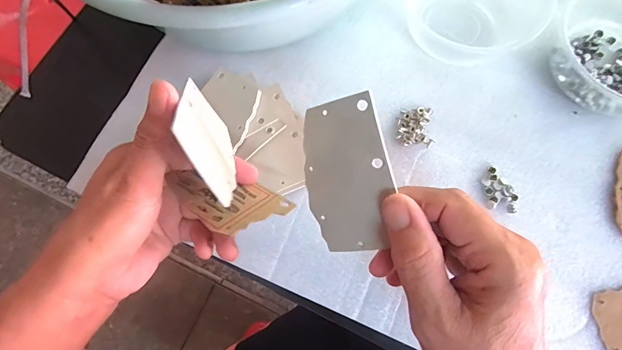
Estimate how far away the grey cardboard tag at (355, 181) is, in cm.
20.6
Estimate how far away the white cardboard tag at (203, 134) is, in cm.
21.8
